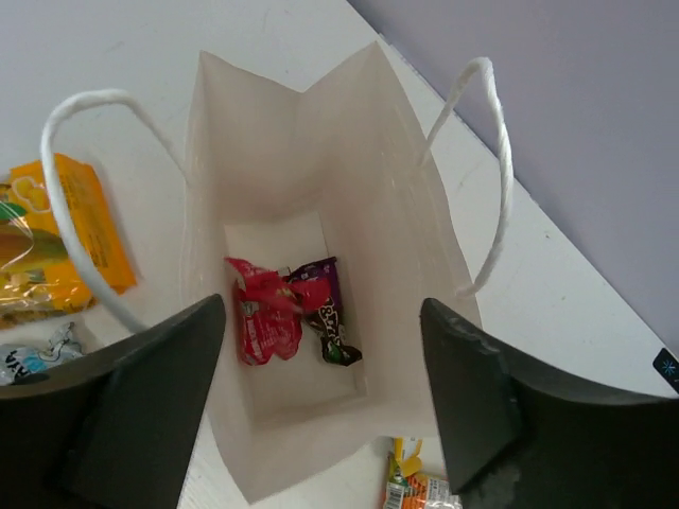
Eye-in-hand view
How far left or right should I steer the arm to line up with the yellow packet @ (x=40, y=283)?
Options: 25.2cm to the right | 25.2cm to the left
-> 25.2cm to the left
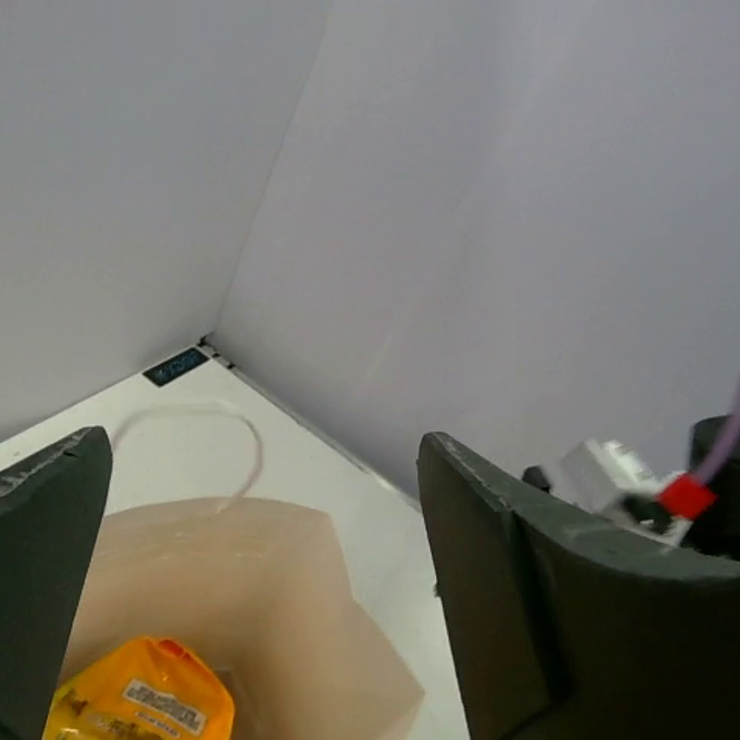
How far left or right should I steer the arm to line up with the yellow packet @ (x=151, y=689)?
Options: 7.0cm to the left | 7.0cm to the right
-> 7.0cm to the left
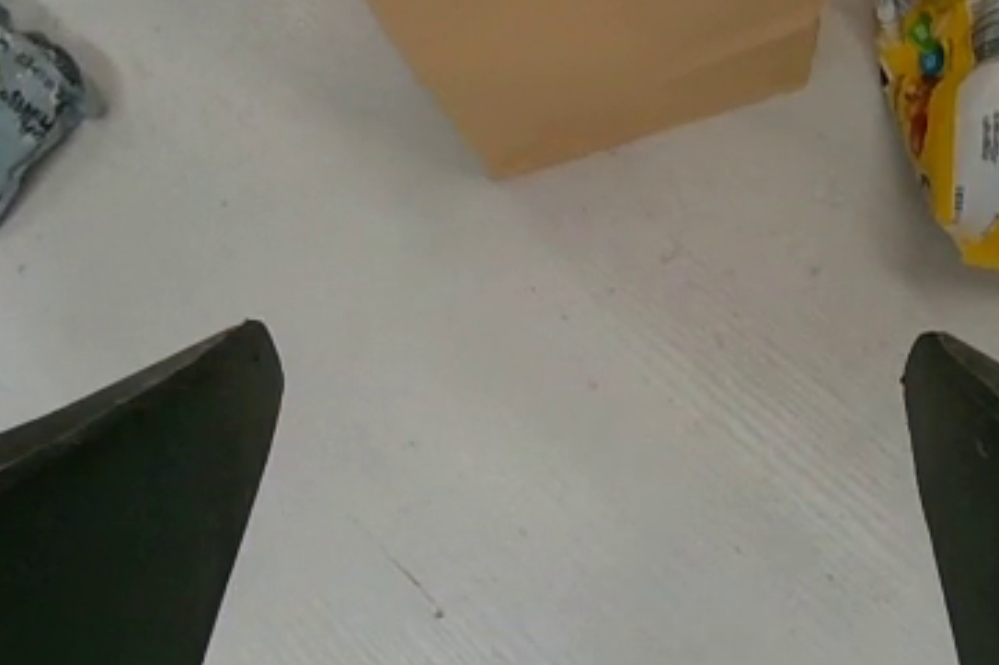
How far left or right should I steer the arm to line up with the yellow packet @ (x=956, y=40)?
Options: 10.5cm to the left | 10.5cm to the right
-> 10.5cm to the right
